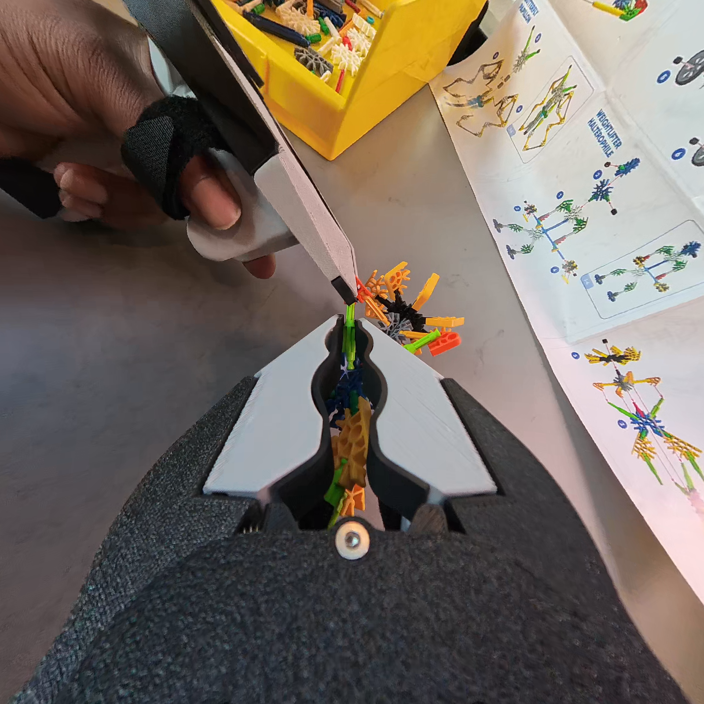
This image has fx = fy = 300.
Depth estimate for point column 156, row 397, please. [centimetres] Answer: It's 14.9 centimetres away.
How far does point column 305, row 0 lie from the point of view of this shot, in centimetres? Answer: Its depth is about 30.6 centimetres.
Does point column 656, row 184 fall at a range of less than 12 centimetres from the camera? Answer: no
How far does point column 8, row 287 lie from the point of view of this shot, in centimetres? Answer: Around 14.5 centimetres.
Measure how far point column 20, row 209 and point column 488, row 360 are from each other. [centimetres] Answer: Somewhere around 30.5 centimetres.
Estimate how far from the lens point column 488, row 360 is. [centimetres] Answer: Close to 22.8 centimetres.
